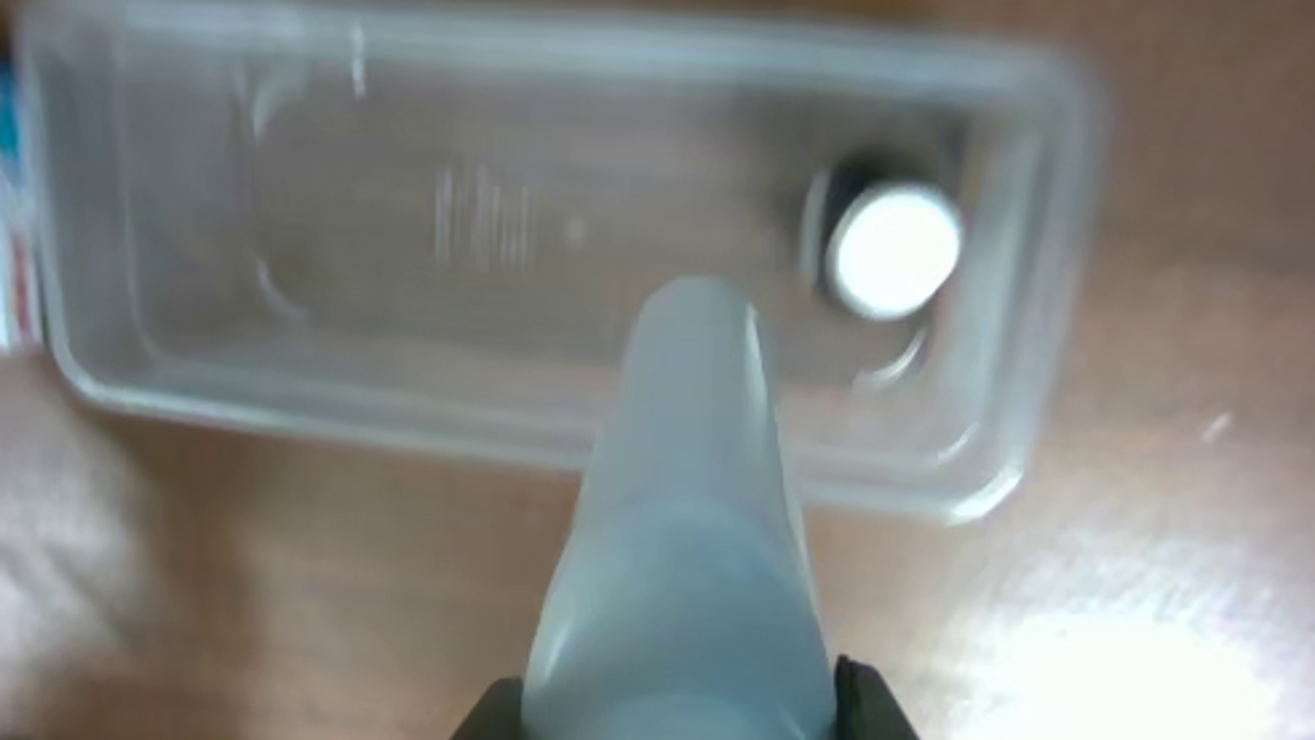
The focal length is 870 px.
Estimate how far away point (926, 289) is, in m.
0.23
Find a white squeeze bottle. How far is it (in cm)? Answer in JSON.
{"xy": [677, 714], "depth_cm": 8.0}
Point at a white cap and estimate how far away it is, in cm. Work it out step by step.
Location: (896, 233)
Edge pixels: (894, 185), (894, 319)
Size in pixels = 319 - 185 = 134 px
True size: about 3.5 cm
Distance from the camera = focal length * true size / size in pixels = 870 * 3.5 / 134 = 22.7 cm
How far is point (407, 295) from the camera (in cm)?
37.5
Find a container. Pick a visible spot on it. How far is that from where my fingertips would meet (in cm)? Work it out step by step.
Where the fingertips would meet: at (629, 727), depth: about 9.5 cm
Container: at (386, 188), depth: about 36.4 cm
Ahead = object depth - fingertip depth = 36.4 - 9.5 = 26.9 cm
Right of the fingertips: about -10.3 cm
Down from the fingertips: about -12.7 cm
Distance = sqrt(ahead^2 + right^2 + down^2) = sqrt(26.9^2 + (-10.3)^2 + (-12.7)^2) = 31.5 cm
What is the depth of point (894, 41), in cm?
31.8
